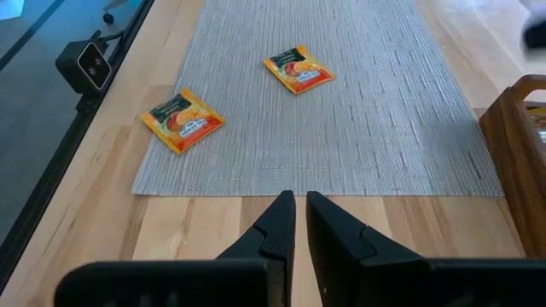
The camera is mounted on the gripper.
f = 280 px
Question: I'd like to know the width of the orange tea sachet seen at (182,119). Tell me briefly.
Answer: The width across the orange tea sachet seen at (182,119) works out to 6.4 cm.

